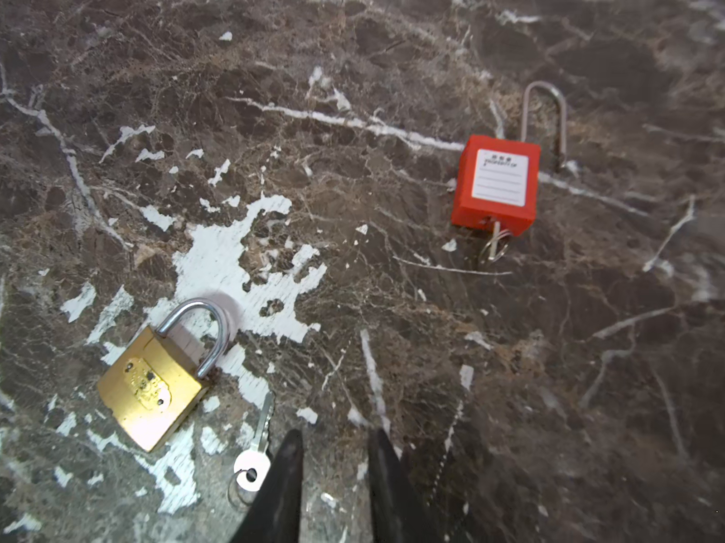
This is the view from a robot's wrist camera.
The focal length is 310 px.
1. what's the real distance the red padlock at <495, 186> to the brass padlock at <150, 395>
about 20.8 cm
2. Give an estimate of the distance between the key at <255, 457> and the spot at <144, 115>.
about 23.5 cm
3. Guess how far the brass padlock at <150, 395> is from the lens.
about 14.4 cm
